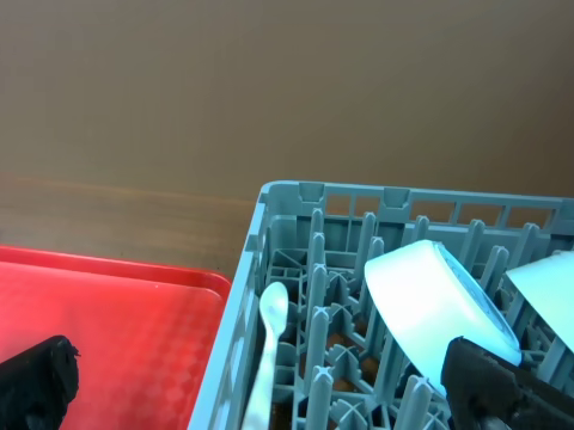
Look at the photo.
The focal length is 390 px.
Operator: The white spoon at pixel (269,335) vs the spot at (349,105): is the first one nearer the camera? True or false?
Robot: True.
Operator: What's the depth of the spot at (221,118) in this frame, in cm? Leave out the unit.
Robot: 59.7
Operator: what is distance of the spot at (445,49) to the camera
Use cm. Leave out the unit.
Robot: 52.7
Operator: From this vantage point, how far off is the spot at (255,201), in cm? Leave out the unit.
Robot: 63.9
